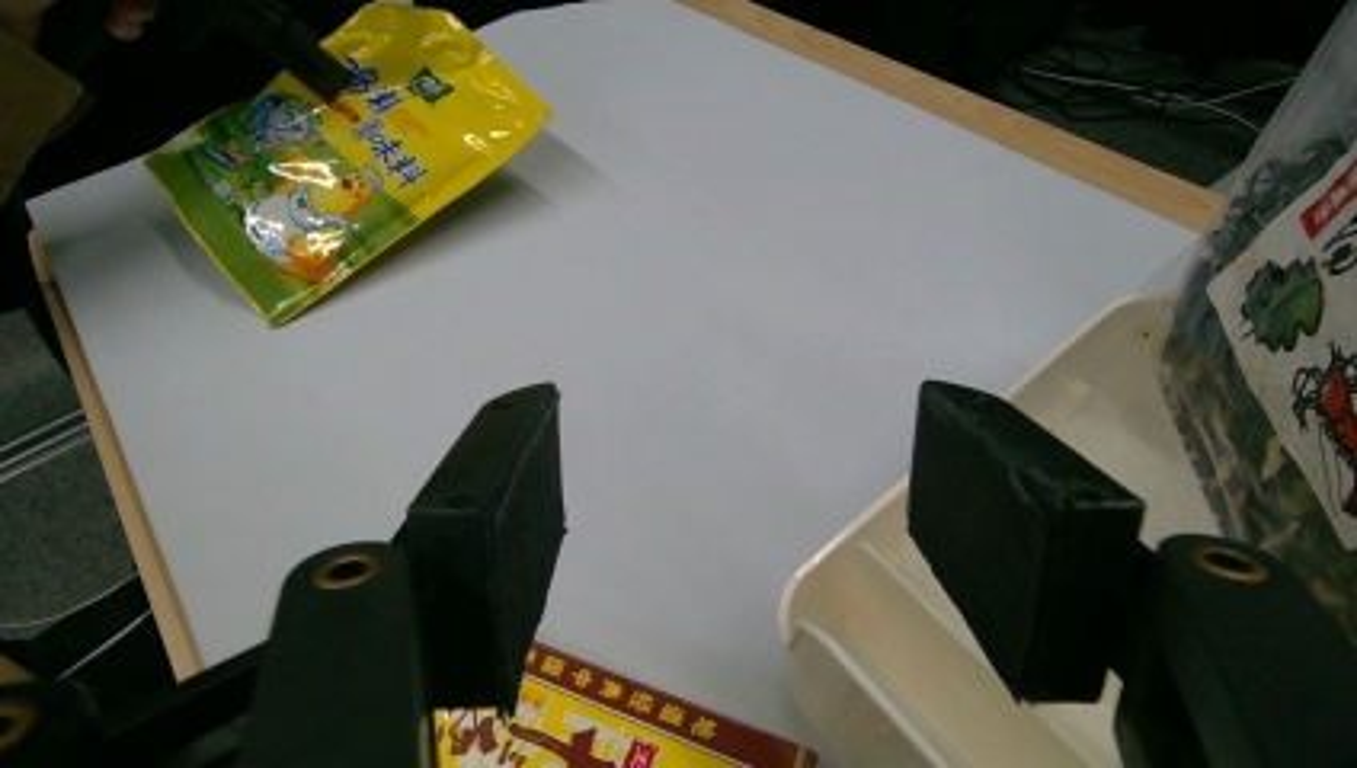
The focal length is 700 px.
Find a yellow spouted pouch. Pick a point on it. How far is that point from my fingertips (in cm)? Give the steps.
Where the fingertips would meet: at (732, 425), depth ~ 11.2 cm
Yellow spouted pouch: at (299, 180), depth ~ 40.9 cm
Ahead = object depth - fingertip depth = 40.9 - 11.2 = 29.7 cm
Right of the fingertips ~ -23.3 cm
Down from the fingertips ~ -12.7 cm
Distance = sqrt(ahead**2 + right**2 + down**2) = sqrt(29.7**2 + (-23.3)**2 + (-12.7)**2) = 39.8 cm
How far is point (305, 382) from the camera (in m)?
0.35
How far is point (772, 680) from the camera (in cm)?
24.9
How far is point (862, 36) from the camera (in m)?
1.59
